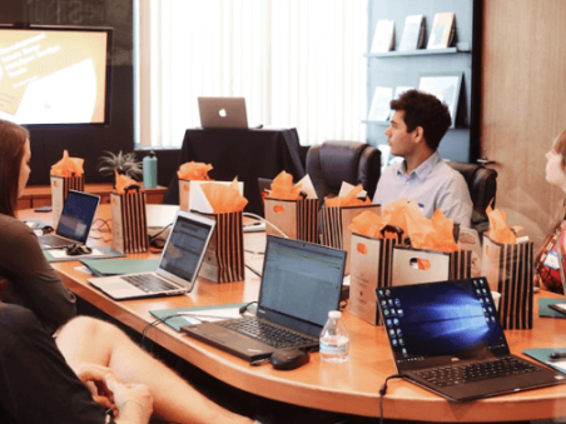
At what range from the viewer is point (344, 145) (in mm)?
4060

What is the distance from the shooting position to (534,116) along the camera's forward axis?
13.3 ft

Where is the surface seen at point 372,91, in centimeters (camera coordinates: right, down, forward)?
(59, -79, 536)

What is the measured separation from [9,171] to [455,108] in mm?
3166

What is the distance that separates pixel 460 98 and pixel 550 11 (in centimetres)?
120

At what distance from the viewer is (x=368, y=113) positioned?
547 centimetres

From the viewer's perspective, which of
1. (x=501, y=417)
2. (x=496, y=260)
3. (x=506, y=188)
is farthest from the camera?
(x=506, y=188)

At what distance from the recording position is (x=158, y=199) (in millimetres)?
4689

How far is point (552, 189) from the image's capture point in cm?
324

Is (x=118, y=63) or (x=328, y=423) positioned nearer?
(x=328, y=423)

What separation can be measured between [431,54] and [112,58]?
212 cm

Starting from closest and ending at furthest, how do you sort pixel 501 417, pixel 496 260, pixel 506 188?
pixel 501 417 → pixel 496 260 → pixel 506 188

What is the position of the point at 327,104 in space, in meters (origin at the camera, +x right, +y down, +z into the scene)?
(0.30, -0.72, 5.45)

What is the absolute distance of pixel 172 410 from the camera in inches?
76.8

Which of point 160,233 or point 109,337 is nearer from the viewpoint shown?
point 109,337

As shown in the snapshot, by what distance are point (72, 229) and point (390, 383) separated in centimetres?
200

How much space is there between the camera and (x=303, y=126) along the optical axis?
5.52 metres

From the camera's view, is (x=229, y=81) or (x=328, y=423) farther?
(x=229, y=81)

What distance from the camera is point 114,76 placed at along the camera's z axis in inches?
220

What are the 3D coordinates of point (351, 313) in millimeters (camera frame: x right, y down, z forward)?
(179, 266, 2163)

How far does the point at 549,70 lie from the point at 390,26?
1437 mm

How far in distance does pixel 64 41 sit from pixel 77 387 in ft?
13.7

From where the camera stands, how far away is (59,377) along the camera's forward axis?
1363 millimetres
